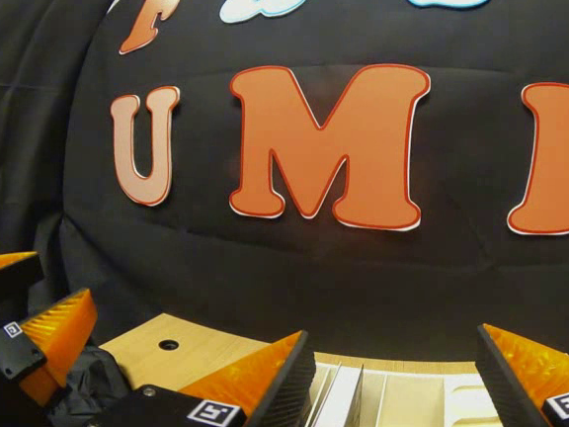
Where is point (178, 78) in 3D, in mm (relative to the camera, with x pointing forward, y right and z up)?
(626, -259, 322)

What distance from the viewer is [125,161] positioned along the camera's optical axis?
722mm

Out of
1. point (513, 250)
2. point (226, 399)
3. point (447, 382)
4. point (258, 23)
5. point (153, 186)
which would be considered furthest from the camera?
point (153, 186)

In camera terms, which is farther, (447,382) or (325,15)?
(325,15)

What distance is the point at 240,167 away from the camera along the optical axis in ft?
1.92

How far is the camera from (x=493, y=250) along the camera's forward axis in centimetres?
43.7

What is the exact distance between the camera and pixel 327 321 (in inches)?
24.64

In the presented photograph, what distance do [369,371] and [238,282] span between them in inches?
14.99

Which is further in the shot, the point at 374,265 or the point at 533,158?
the point at 374,265

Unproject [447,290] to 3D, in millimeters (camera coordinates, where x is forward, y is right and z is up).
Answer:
(494, 277, -160)

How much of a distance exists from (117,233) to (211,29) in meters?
0.62

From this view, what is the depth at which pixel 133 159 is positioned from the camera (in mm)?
711

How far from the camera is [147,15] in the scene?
682mm

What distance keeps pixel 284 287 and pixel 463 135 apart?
1.513ft

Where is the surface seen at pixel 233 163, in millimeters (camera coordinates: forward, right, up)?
(590, -99, 103)

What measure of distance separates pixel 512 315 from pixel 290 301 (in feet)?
1.45

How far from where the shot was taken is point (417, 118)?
42.9cm

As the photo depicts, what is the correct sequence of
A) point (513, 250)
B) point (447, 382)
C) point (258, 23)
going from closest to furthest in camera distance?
point (447, 382), point (513, 250), point (258, 23)

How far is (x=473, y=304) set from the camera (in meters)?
0.48

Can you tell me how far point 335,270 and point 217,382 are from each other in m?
0.48

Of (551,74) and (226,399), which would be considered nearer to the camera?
(226,399)

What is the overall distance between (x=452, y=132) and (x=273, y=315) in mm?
555

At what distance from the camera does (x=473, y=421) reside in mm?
243
